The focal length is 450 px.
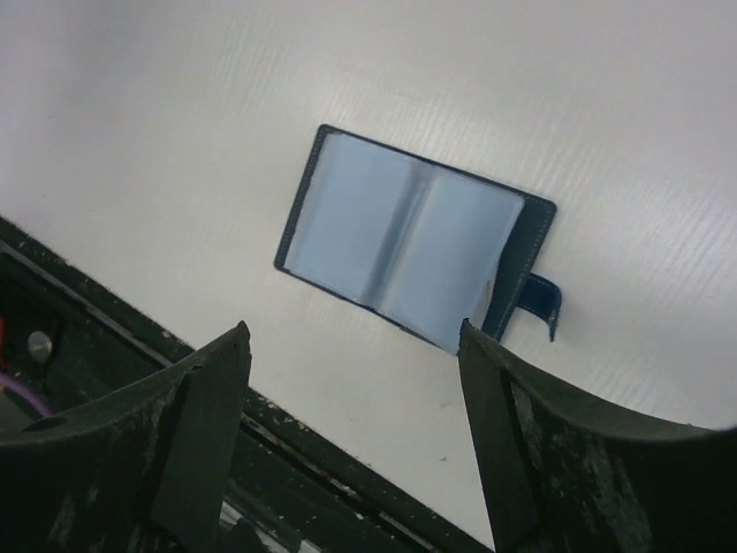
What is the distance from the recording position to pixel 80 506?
0.208 ft

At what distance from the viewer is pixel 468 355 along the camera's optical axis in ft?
0.456

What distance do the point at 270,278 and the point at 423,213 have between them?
0.403ft

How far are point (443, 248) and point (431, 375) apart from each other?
83 millimetres

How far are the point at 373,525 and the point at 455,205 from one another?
225mm

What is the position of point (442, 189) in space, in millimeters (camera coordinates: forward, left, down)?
(265, -42, -52)

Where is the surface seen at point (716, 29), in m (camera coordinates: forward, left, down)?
(0.223, -0.172, -0.124)

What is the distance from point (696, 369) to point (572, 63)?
0.581 ft

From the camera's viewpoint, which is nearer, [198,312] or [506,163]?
[506,163]

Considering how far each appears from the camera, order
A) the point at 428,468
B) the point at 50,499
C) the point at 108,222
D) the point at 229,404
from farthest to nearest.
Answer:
the point at 108,222, the point at 428,468, the point at 229,404, the point at 50,499

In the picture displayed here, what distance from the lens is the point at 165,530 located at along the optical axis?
89mm

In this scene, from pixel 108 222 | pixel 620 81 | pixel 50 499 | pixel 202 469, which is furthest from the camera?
pixel 108 222

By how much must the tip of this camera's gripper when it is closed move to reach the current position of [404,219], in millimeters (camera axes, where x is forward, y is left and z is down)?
(127, -26, -56)

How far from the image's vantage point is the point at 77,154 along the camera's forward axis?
1.259 ft

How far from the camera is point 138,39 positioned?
35.1 cm

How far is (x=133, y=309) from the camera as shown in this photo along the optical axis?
14.79 inches

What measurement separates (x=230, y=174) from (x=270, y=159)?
0.035m

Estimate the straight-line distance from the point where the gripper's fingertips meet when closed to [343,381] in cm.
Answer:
16.9

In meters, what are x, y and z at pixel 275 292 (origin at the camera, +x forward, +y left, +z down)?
(0.324, 0.069, 0.009)

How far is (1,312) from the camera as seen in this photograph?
0.422 meters

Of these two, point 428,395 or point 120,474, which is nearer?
point 120,474

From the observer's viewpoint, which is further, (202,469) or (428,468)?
(428,468)

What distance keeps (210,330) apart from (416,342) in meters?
0.163

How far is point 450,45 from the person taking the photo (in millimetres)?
268

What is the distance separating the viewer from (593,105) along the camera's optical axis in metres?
0.244

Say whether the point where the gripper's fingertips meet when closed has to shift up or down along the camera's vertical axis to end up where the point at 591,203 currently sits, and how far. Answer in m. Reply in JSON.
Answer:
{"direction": "up", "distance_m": 0.061}

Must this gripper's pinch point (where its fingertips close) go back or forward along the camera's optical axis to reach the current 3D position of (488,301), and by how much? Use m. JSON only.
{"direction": "forward", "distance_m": 0.111}
